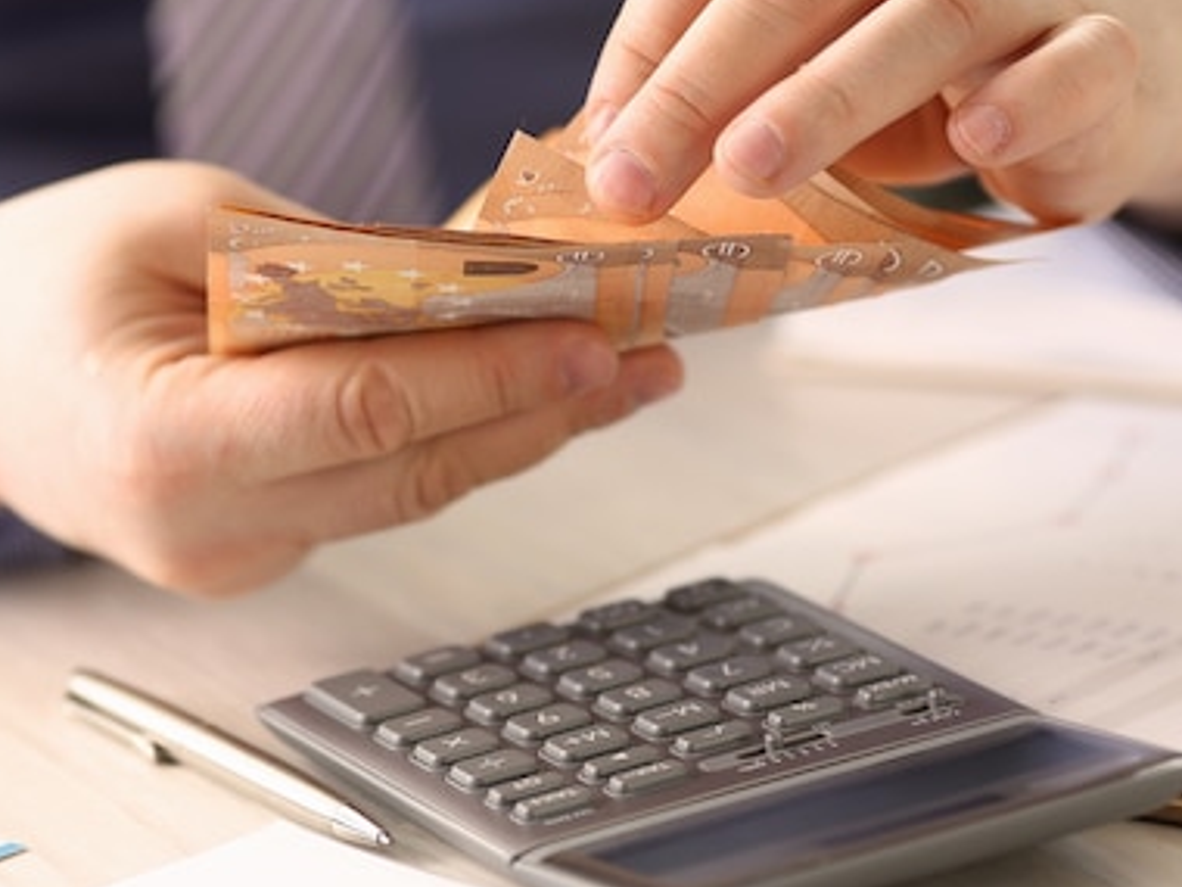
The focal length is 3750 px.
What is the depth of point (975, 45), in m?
0.661
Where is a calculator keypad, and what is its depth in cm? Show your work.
Pixel: (632, 698)
Edge pixels: (315, 711), (937, 673)
Span in the image = √((937 - 315)² + (711 - 673)²) = 623 px
Physical span ≈ 10.2 cm
Depth = focal length × physical span / span in the image = 3750 × 10.2 / 623 = 61.4 cm
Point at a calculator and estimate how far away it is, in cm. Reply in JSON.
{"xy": [707, 757], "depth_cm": 59.3}
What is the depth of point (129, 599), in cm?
73.0
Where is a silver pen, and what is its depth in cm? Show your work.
Pixel: (219, 757)
Edge pixels: (69, 683), (387, 841)
Span in the image = √((387 - 69)² + (841 - 683)²) = 355 px
Physical span ≈ 6.0 cm
Depth = focal length × physical span / span in the image = 3750 × 6.0 / 355 = 63.4 cm
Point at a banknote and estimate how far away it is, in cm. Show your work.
Pixel: (580, 259)
Edge pixels: (206, 284), (1028, 228)
Span in the image = √((1028 - 206)² + (284 - 228)²) = 824 px
Physical span ≈ 13.7 cm
Depth = focal length × physical span / span in the image = 3750 × 13.7 / 824 = 62.3 cm
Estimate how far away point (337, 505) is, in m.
0.684
